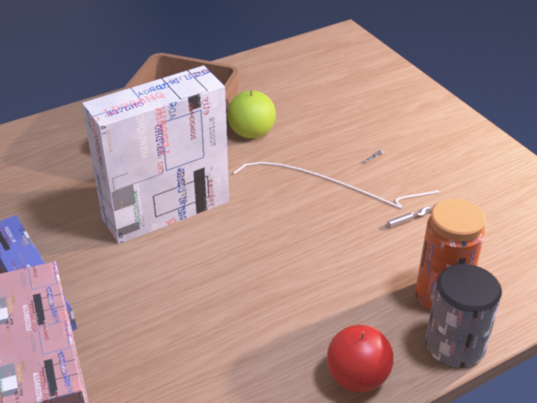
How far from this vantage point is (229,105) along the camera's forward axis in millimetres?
1309

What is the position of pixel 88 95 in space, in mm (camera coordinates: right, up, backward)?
(-642, 379, -2916)

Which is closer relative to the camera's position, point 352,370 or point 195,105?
point 352,370

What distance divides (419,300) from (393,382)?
0.132m

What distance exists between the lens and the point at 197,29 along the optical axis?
3.271 meters

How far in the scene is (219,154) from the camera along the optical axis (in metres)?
1.143

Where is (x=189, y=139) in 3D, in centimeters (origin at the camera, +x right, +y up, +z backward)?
(-10.7, 8.3, -109.9)

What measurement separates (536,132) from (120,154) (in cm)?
203.6

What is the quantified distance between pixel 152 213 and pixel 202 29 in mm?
2246

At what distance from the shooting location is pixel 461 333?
36.94 inches

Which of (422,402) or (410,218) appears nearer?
(422,402)

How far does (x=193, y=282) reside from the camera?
108.8 cm

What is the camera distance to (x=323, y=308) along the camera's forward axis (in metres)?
1.054

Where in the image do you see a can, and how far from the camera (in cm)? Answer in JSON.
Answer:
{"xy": [462, 315], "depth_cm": 91.9}

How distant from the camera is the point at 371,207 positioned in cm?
120.2

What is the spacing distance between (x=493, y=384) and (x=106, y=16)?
218.9 centimetres

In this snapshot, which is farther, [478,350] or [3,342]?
[478,350]

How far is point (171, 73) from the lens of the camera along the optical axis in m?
1.419

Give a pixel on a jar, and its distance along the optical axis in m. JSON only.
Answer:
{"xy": [449, 243], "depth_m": 0.966}
